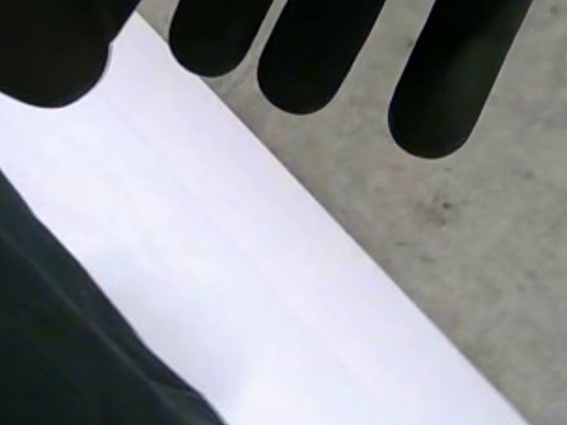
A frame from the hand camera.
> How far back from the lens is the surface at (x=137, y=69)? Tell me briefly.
Estimated at 0.60m.
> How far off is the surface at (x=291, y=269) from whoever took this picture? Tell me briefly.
Roughly 0.55m from the viewpoint.
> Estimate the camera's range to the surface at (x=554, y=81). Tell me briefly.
The surface at (x=554, y=81) sits about 0.57m away.
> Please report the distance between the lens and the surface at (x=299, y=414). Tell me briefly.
Approximately 0.45m.
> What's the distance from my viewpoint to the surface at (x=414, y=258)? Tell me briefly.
Looks like 0.64m.
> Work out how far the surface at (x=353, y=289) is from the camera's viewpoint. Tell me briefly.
0.59m, roughly.
